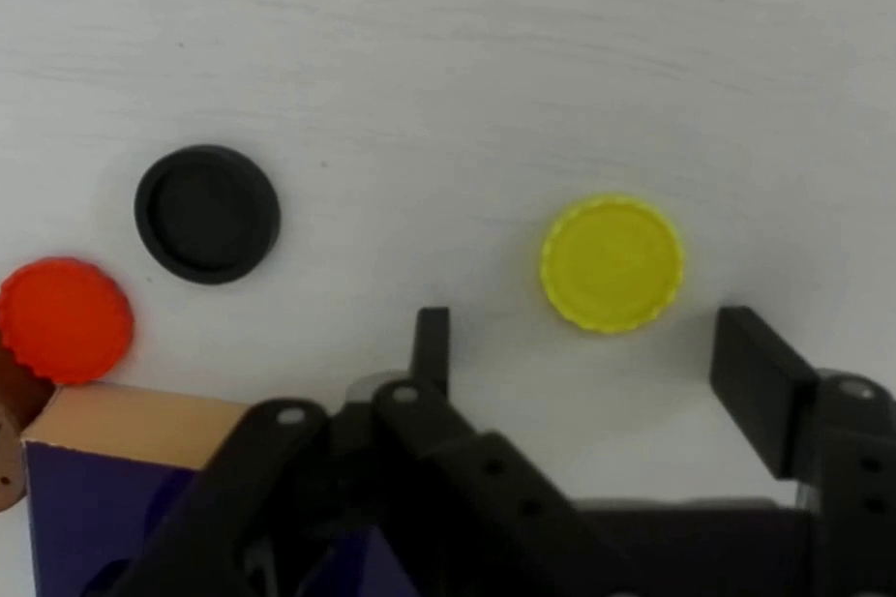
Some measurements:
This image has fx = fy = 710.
distance from camera to the yellow disc seen at (611, 258)? (Unit: centimetres) A rough figure will do. Answer in a sentence.
=> In this image, the depth of the yellow disc seen at (611, 258) is roughly 16 cm.
Is the yellow disc seen at (611, 258)'s width under 8 cm?
=> yep
What gripper opening do I need for the black disc seen at (206, 197)? (Unit: centimetres) A rough figure will do. Answer in a sentence.
=> The black disc seen at (206, 197) is approximately 3 cm in width.
Between the black disc seen at (206, 197) and the yellow disc seen at (611, 258), how far is it? (Unit: centimetres) A rough figure will do. Answer in a sentence.
=> The actual distance between the yellow disc seen at (611, 258) and the black disc seen at (206, 197) is close to 9 cm.
